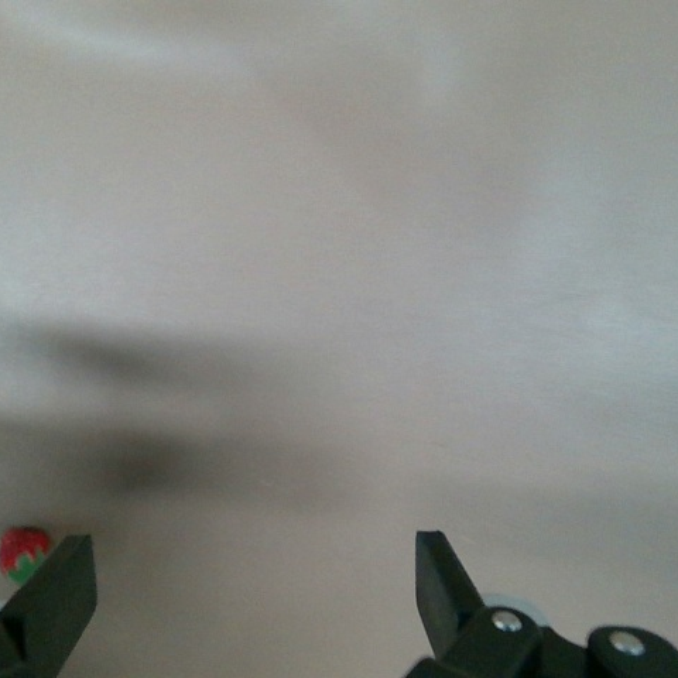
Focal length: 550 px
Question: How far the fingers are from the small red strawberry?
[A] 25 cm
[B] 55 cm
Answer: A

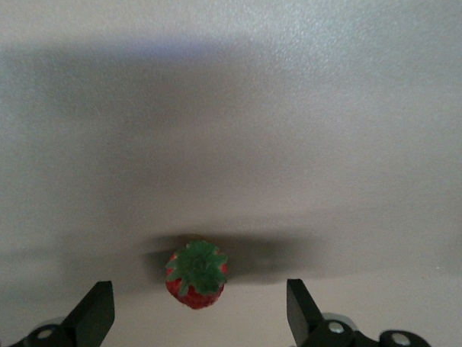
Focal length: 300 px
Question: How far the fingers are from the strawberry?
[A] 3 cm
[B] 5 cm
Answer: A

